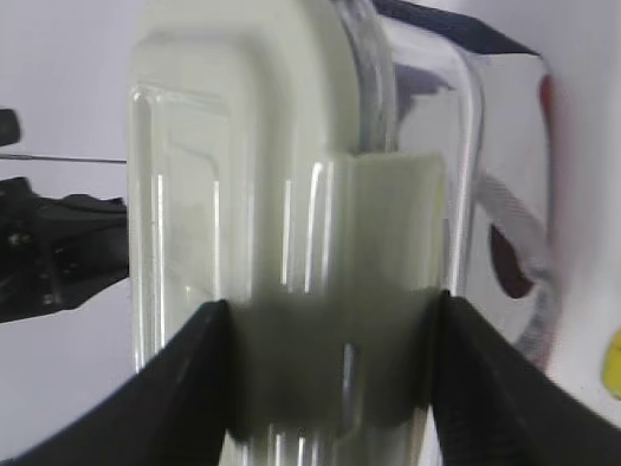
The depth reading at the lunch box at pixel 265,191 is 9.4 centimeters.
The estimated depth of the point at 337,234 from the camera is 8.9 centimeters.
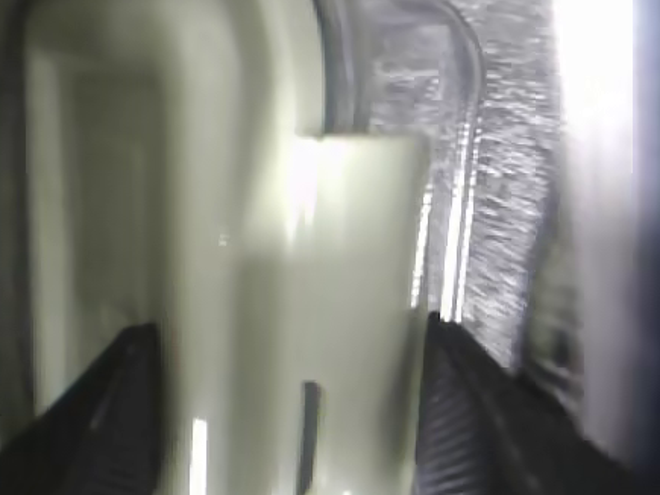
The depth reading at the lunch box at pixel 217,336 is 10.2 centimeters.
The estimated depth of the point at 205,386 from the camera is 10.4 centimeters.
